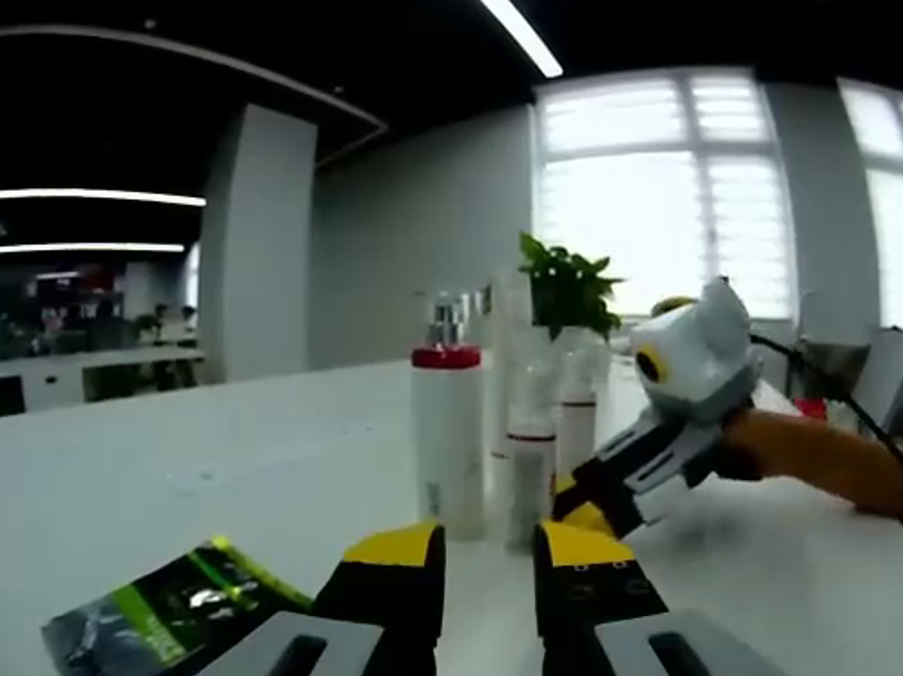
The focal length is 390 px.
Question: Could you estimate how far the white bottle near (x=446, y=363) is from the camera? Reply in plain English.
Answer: It's about 23.1cm away.

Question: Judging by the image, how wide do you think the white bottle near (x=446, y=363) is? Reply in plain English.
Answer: Something like 4.2cm.

